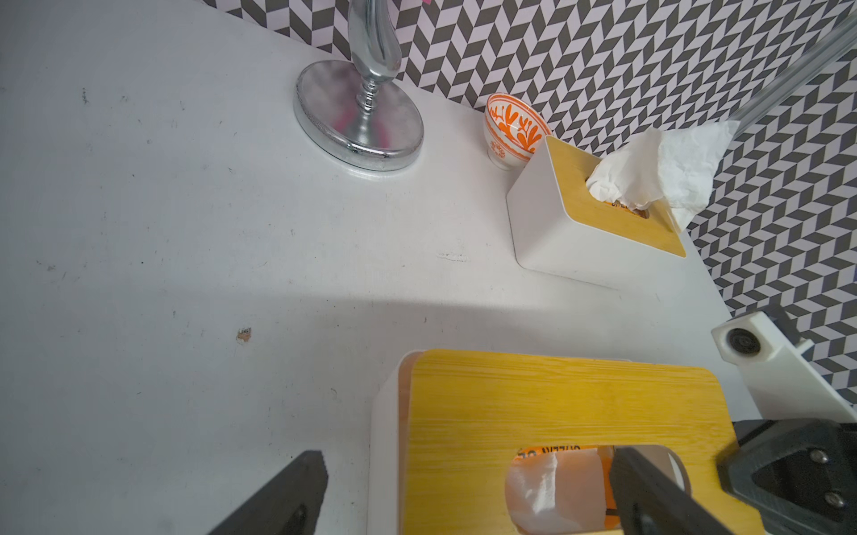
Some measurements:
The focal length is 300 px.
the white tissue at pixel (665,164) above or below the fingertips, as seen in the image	above
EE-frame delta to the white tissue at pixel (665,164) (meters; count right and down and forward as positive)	0.218, -0.055, 0.271
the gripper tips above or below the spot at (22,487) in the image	above
